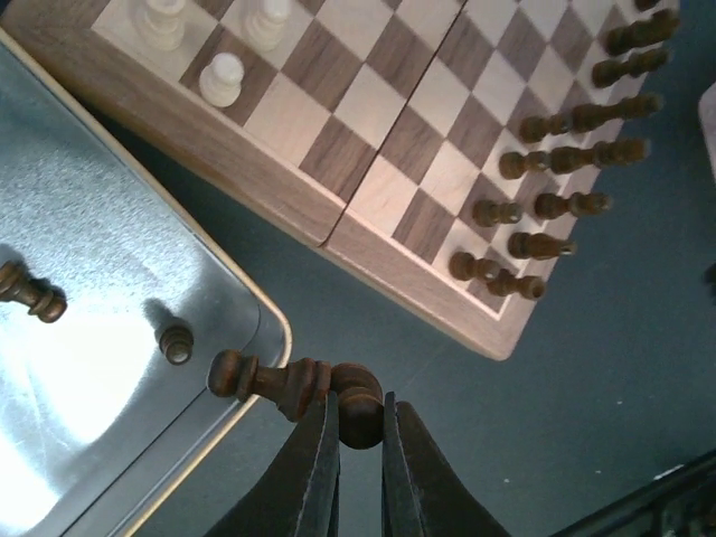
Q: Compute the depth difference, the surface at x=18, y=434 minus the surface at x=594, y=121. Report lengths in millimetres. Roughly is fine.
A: -84 mm
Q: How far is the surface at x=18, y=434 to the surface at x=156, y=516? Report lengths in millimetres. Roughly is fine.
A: 74 mm
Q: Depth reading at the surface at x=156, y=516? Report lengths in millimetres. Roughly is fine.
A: 213 mm
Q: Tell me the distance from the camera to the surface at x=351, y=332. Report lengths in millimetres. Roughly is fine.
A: 250 mm
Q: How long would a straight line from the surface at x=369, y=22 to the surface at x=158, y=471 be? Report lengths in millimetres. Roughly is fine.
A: 219 mm
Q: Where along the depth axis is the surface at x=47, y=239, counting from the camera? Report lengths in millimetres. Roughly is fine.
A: 179 mm
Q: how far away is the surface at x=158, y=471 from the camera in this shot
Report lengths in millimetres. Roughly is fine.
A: 176 mm
